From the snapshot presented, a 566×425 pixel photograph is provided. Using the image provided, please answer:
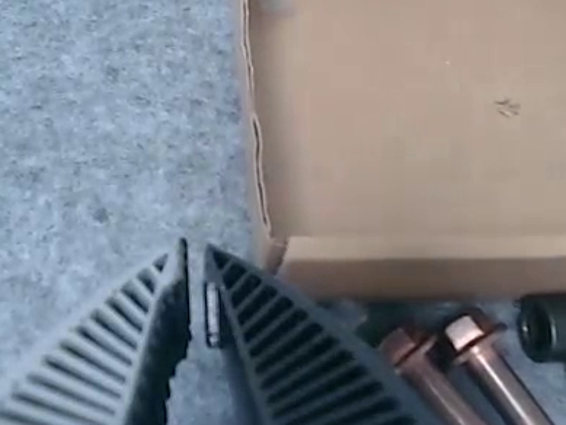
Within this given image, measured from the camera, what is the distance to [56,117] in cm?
19.5

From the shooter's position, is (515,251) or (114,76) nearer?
(515,251)

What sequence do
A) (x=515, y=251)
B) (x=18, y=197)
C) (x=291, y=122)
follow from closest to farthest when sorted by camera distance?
(x=515, y=251)
(x=18, y=197)
(x=291, y=122)

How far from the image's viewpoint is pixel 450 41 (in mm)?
228

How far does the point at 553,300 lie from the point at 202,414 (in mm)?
94

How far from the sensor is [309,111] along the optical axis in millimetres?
206

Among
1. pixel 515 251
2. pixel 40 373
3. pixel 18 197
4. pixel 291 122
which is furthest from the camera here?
pixel 291 122

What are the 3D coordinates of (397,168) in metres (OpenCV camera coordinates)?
(0.035, -0.014, 0.201)

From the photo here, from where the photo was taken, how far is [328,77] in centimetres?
21.3

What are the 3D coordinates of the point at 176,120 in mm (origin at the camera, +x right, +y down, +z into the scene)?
(-33, -28, 200)

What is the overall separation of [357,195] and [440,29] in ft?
0.251

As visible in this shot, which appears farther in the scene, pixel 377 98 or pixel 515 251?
pixel 377 98

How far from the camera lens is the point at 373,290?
0.166 metres

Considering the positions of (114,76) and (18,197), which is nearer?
(18,197)

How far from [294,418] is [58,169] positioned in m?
0.124

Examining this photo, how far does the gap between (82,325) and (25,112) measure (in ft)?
0.372

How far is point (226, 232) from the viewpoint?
184 mm

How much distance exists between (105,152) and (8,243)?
0.038m

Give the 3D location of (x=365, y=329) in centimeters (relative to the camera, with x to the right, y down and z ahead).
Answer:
(2.2, 3.1, 17.6)

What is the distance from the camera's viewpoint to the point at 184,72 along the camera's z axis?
0.209 m

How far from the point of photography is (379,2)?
231 mm

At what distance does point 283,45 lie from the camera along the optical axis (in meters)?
0.215

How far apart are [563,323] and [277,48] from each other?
0.388 feet
